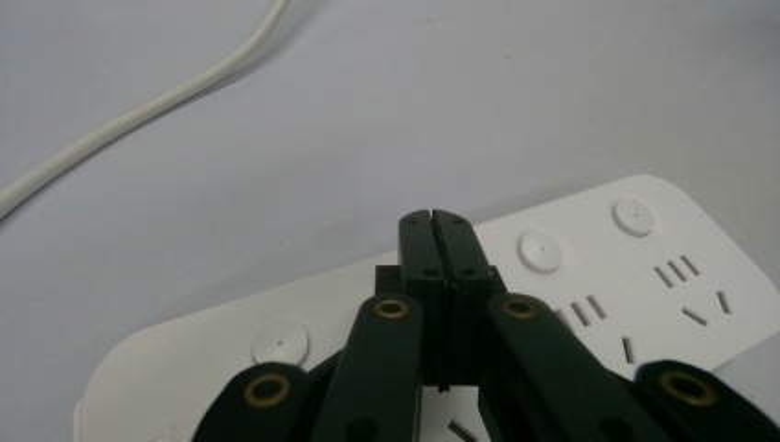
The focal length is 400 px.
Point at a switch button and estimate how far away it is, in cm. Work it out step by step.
Pixel: (539, 251)
Edge pixels: (523, 235), (557, 269)
Size in pixels = sqrt((557 - 523)^2 + (269 - 235)^2) = 48 px
Actual size: about 1.5 cm
Depth = focal length * actual size / size in pixels = 400 * 1.5 / 48 = 12.5 cm
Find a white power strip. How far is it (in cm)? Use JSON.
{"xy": [569, 295], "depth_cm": 12.2}
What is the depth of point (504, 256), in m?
0.127
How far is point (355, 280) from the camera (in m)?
0.117
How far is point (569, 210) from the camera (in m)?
0.141
